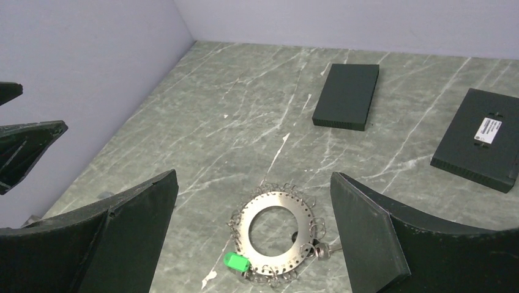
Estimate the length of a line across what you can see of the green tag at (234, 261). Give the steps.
Actual span ≈ 4.7 cm
Opposite edges: (224, 256), (249, 268)
Apparent span = √((249 − 224)² + (268 − 256)²) = 28 px
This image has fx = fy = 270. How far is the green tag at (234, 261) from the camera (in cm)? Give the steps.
Distance = focal length × actual span / apparent span = 270 × 4.7 / 28 = 45.3 cm
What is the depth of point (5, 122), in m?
0.579
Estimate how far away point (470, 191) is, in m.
0.385
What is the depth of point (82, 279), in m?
0.071
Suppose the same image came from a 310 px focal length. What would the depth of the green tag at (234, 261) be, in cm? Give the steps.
Distance = focal length × actual span / apparent span = 310 × 4.7 / 28 = 52.0 cm
